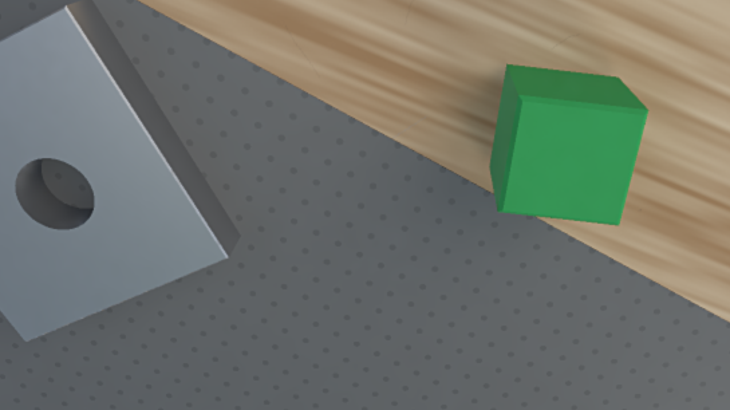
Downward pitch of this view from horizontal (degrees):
63
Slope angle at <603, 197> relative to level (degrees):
0
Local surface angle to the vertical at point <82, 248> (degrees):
90
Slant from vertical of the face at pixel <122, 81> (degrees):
1
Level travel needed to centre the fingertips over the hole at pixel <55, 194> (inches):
4.8
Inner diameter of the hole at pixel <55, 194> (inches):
1.0
